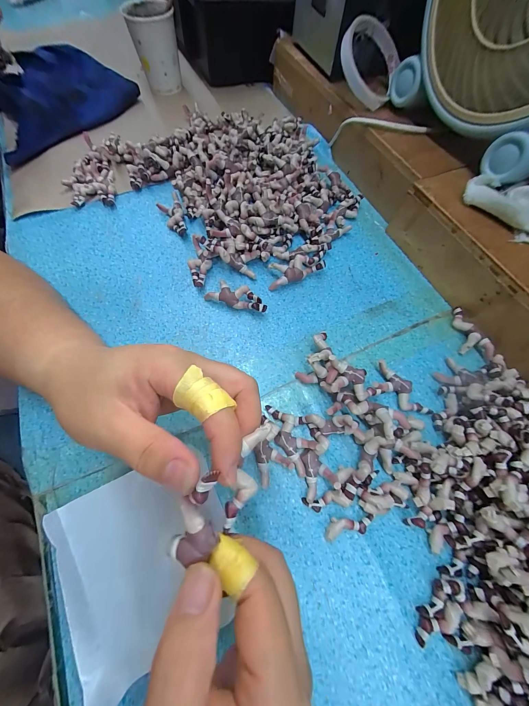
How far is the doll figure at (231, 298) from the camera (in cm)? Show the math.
Endpoints: (204, 294), (267, 307)
Actual size: about 6.5 cm
Size in the image = sqrt((267 - 204)^2 + (307 - 294)^2) = 64 px
Focal length: about 260 px
Distance from the camera = focal length * actual size / size in the image = 260 * 6.5 / 64 = 26.4 cm
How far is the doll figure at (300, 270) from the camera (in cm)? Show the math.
Endpoints: (269, 285), (324, 267)
Actual size: about 6.1 cm
Size in the image = sqrt((324 - 269)^2 + (285 - 267)^2) = 58 px
Distance from the camera = focal length * actual size / size in the image = 260 * 6.1 / 58 = 27.3 cm
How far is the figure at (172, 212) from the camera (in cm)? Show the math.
Endpoints: (174, 190), (182, 237)
Actual size: about 5.8 cm
Size in the image = sqrt((182 - 174)^2 + (237 - 190)^2) = 48 px
Distance from the camera = focal length * actual size / size in the image = 260 * 5.8 / 48 = 31.4 cm
